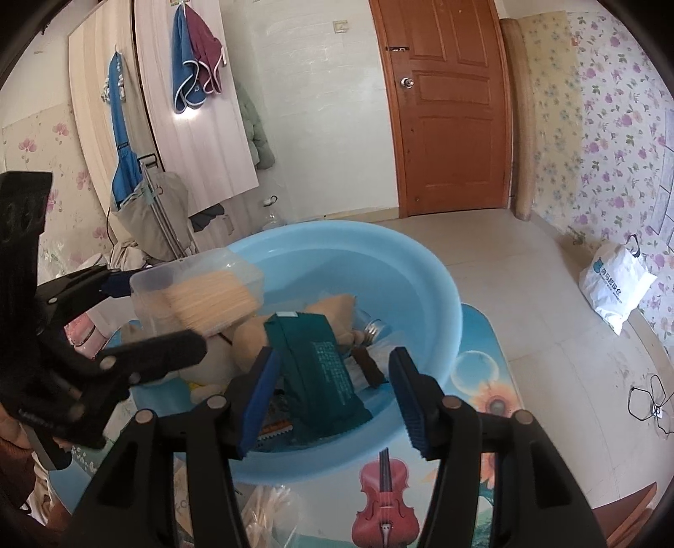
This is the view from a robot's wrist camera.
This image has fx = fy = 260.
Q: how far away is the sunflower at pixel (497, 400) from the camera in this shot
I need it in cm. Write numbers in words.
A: Seventeen centimetres
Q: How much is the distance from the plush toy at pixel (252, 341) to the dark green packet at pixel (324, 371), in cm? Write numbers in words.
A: Five centimetres
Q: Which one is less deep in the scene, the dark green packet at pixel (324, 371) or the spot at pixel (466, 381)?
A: The dark green packet at pixel (324, 371)
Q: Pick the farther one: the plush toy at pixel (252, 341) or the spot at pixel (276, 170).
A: The spot at pixel (276, 170)
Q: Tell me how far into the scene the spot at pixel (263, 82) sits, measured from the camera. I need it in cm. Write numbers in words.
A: One hundred six centimetres
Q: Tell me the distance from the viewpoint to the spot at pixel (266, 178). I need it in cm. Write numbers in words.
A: One hundred forty-three centimetres
